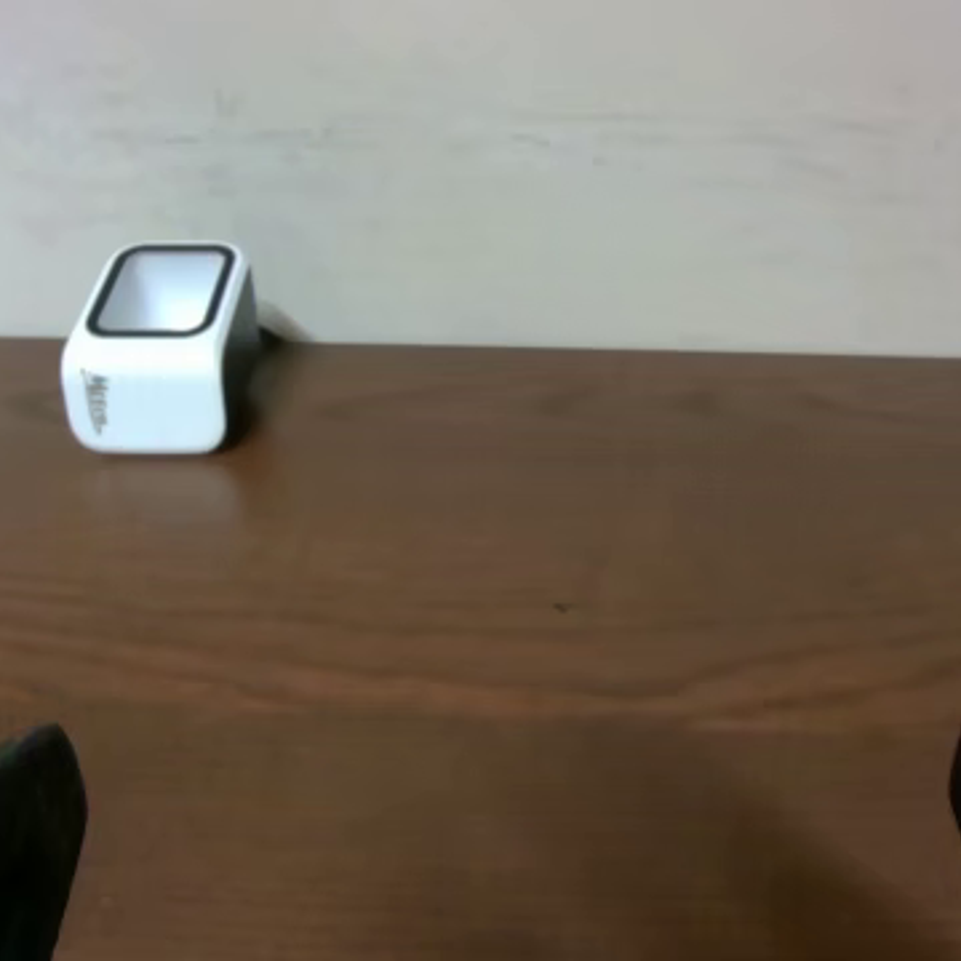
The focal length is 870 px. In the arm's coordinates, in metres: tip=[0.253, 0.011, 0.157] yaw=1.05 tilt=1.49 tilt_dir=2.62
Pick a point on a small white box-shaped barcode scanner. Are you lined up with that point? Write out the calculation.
Small white box-shaped barcode scanner: pixel (161, 348)
Spot straight below the gripper: below the picture
Gap right in the picture ≈ -0.182 m
Gap up in the picture ≈ 0.370 m
Picture right, in the arm's axes = (cos(yaw), sin(yaw)) = (cos(1.05), sin(1.05)) = (0.498, 0.867)
Picture up, in the arm's axes = (-sin(yaw), cos(yaw)) = (-0.867, 0.498)
Move = gap right × picture right + gap up × picture up = -0.182 × (0.498, 0.867) + 0.370 × (-0.867, 0.498) = (-0.411, 0.026) m
Goal = tip + move = (0.253, 0.011) + (-0.411, 0.026) = (-0.158, 0.037) m
Distance to move = √((-0.411)² + 0.026²) = 0.412 m
Lined up (within 0.02 m)? 0.412 ≥ 0.02, so no
